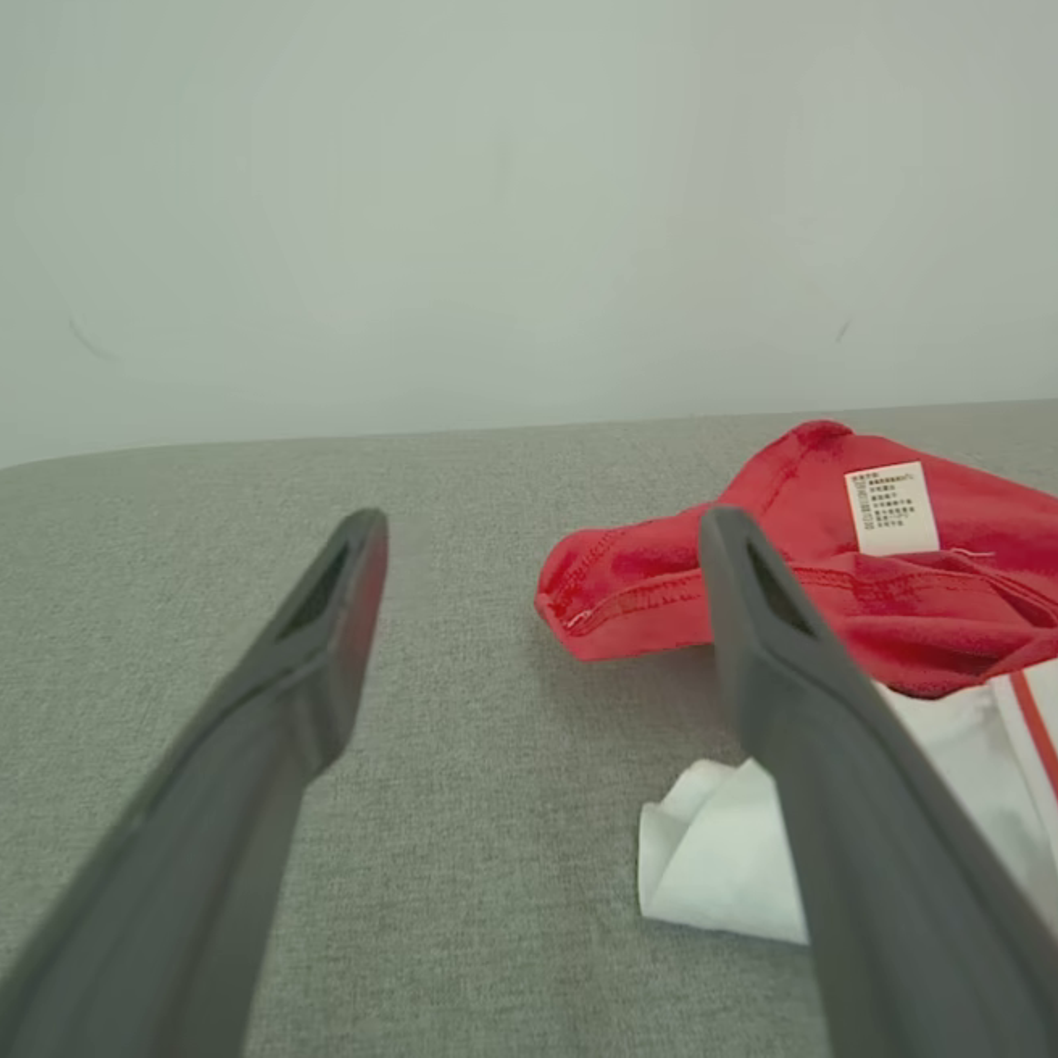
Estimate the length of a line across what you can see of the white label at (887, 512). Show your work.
Real size ≈ 2.5 cm
Edge pixels: (854, 519), (930, 504)
Apparent size = sqrt((930 - 854)^2 + (519 - 504)^2) = 77 px
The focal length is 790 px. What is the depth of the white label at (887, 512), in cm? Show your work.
Depth = focal length * real size / apparent size = 790 * 2.5 / 77 = 25.6 cm
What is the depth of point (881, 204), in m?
0.55
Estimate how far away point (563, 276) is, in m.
0.56
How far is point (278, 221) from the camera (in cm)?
53.0
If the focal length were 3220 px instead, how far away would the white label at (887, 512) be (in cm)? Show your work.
Depth = focal length * real size / apparent size = 3220 * 2.5 / 77 = 104.5 cm
